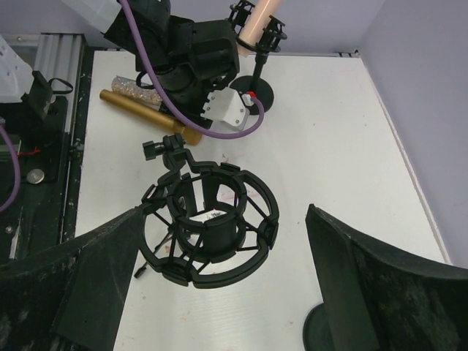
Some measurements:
whats the distance gripper tips -> the shock mount at x=220, y=242
I need it in cm. No need to be exact. Format: JSON

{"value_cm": 5}

